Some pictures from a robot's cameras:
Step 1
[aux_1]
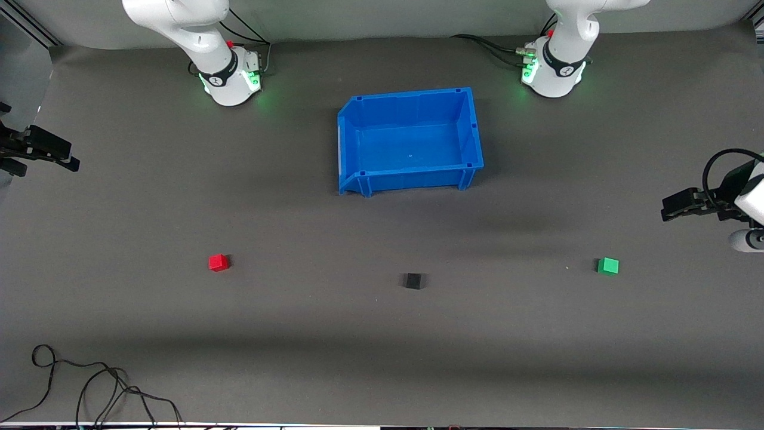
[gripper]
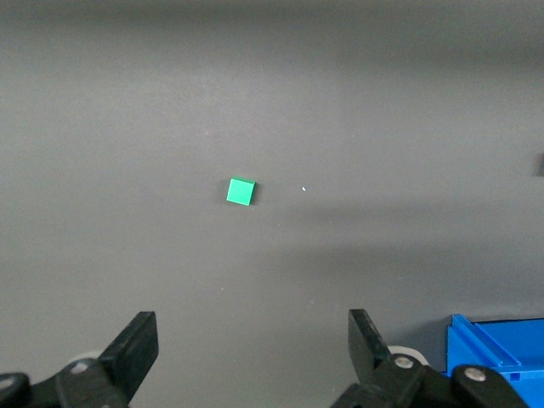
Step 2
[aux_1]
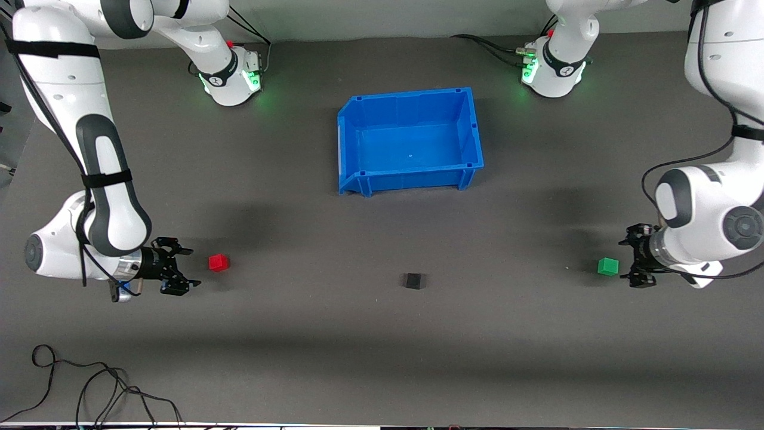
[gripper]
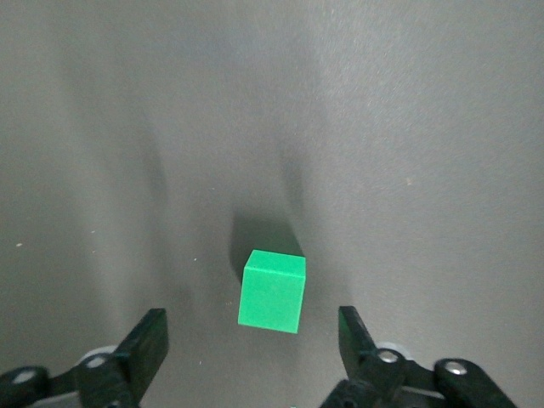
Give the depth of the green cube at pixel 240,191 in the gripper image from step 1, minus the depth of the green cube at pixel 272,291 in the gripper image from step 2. 326 millimetres
